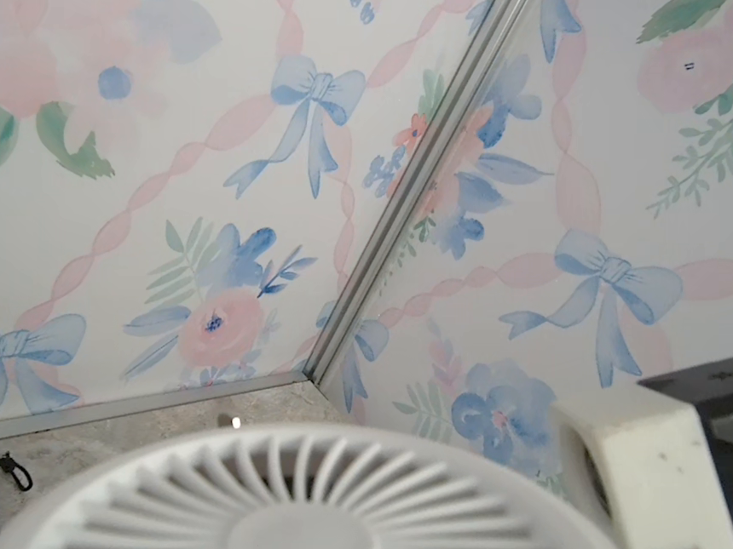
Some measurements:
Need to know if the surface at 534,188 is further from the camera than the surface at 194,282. yes
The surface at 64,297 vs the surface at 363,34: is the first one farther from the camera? no
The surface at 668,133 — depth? 27 inches
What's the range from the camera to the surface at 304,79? 24 inches
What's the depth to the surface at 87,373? 24 inches
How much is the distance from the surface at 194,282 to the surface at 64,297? 6 inches
